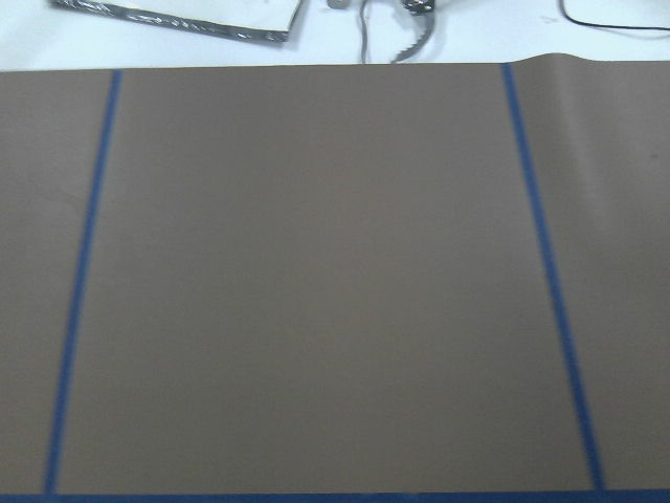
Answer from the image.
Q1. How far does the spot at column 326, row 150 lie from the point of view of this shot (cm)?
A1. It's 44.3 cm away.

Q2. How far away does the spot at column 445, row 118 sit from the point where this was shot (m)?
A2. It's about 0.452 m away.

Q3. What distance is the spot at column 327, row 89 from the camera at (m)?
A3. Somewhere near 0.472 m.

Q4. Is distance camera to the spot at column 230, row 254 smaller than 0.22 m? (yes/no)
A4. no

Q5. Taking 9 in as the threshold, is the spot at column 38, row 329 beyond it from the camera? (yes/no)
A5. yes

